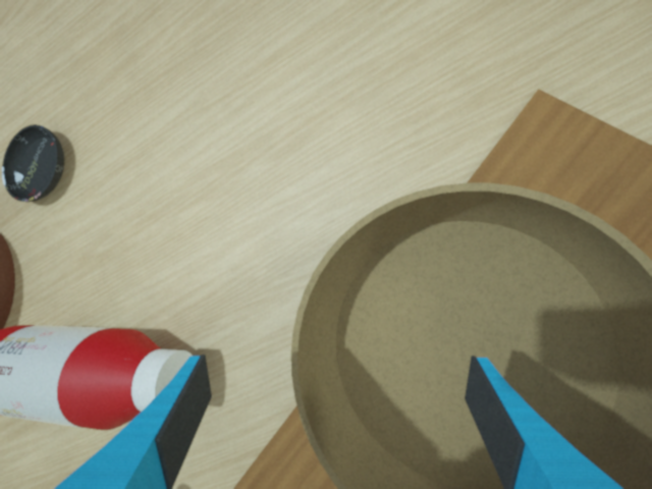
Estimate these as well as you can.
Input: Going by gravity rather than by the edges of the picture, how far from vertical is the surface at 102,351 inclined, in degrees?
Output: 38
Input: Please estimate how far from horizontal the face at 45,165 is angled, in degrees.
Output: 0
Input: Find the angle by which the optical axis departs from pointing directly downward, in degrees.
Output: 18
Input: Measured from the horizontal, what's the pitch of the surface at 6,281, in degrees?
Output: 90
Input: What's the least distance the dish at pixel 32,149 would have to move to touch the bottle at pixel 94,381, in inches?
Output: 3
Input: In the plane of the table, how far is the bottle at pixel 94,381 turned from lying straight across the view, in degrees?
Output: 1
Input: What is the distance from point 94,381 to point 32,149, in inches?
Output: 7
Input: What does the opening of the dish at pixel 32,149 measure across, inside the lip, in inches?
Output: 2
